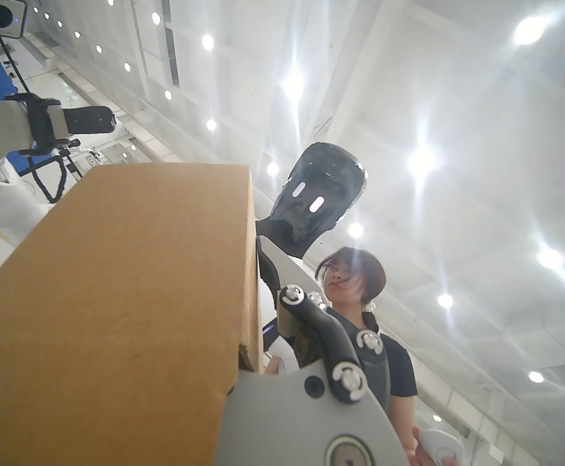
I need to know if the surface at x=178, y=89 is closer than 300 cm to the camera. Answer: No.
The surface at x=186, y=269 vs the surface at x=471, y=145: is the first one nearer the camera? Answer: Yes.
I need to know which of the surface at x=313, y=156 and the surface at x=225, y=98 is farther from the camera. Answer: surface at x=225, y=98
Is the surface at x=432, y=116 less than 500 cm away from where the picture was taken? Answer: Yes.
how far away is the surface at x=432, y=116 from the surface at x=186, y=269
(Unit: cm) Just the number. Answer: 485
